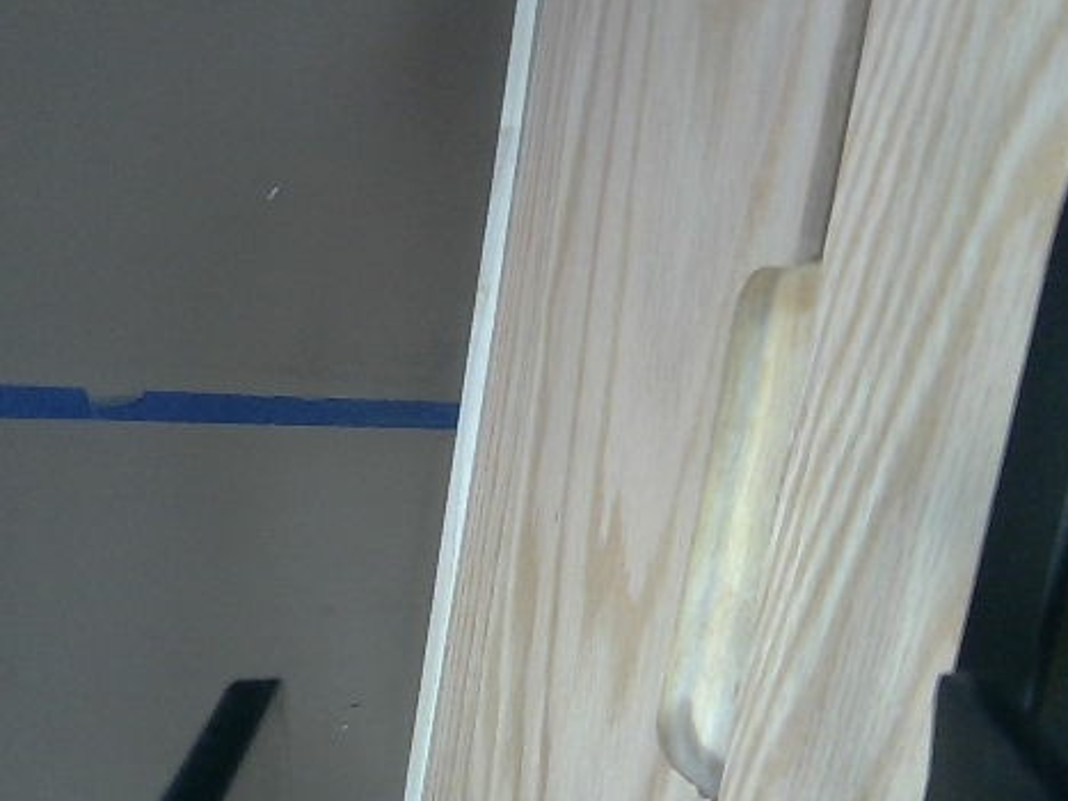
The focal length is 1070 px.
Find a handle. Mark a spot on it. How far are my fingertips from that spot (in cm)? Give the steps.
Where the fingertips would meet: at (608, 709), depth: about 15.9 cm
Handle: at (769, 351), depth: about 24.4 cm
Forward = object depth - fingertip depth = 24.4 - 15.9 = 8.5 cm
Right of the fingertips: about 4.3 cm
Down from the fingertips: about -6.1 cm
Distance = sqrt(forward^2 + right^2 + down^2) = sqrt(8.5^2 + 4.3^2 + (-6.1)^2) = 11.3 cm
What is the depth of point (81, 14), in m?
0.301
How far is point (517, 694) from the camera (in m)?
0.335
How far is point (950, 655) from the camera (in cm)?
19.9
